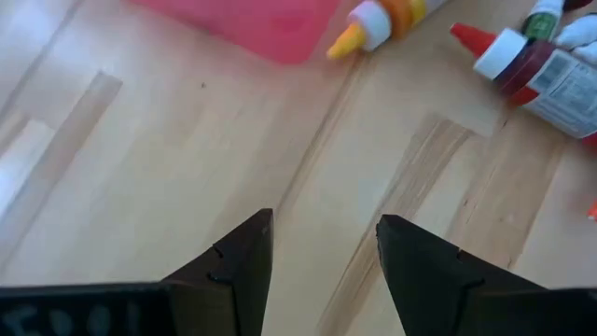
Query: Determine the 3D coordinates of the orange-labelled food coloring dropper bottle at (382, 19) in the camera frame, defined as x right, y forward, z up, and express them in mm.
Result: (49, 180, 91)
